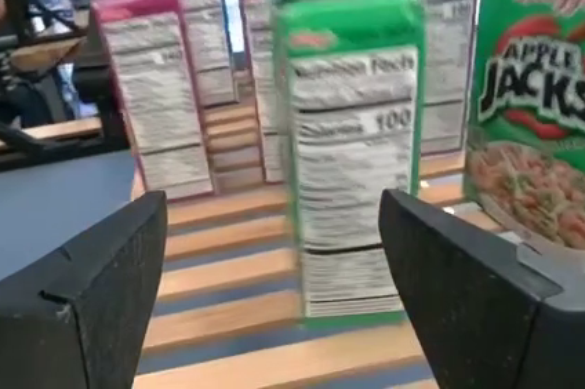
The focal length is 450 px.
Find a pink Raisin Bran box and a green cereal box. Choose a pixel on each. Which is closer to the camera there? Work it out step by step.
Pink Raisin Bran box: at (138, 10), depth: about 21.9 cm
Green cereal box: at (577, 156), depth: about 15.3 cm
Comparison: 15.3 < 21.9
Closer to the camera: green cereal box
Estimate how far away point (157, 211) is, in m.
0.094
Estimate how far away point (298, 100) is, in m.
0.135
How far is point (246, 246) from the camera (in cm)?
23.5
